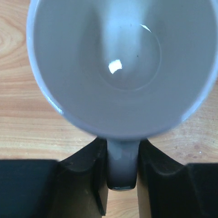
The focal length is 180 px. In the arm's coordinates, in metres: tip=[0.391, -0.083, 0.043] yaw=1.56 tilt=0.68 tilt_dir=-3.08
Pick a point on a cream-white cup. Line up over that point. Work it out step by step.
Cream-white cup: pixel (125, 63)
Going straight down, the gripper lands at: (122, 132)
Offset right in the picture ≈ 0.001 m
Offset up in the picture ≈ 0.057 m
Picture right, in the arm's axes = (cos(yaw), sin(yaw)) = (cos(1.56), sin(1.56)) = (0.011, 1.000)
Picture up, in the arm's axes = (-sin(yaw), cos(yaw)) = (-1.000, 0.011)
Move = offset right × picture right + offset up × picture up = 0.001 × (0.011, 1.000) + 0.057 × (-1.000, 0.011) = (-0.057, 0.002) m
Goal = tip + move = (0.391, -0.083) + (-0.057, 0.002) = (0.334, -0.081) m
Length of the move = √((-0.057)² + 0.002²) = 0.057 m
Lined up before the move (within 0.02 m)? 0.057 ≥ 0.02, so no
